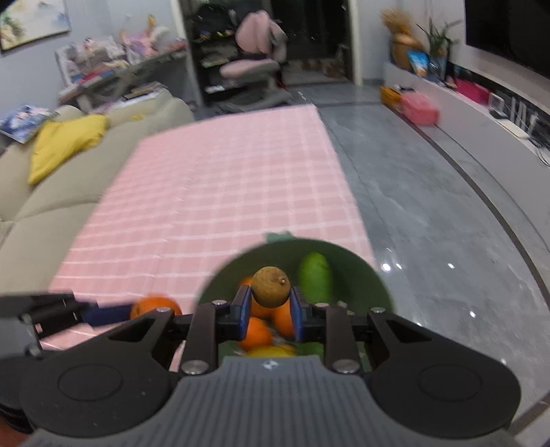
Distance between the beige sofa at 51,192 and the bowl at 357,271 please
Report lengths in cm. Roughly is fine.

106

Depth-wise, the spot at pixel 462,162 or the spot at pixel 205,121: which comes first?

spot at pixel 205,121

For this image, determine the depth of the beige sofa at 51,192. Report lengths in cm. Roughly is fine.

71

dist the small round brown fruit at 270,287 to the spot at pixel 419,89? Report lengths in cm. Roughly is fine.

221

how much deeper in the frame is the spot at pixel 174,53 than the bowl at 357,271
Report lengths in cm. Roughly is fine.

149

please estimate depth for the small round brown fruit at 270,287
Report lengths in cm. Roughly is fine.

13

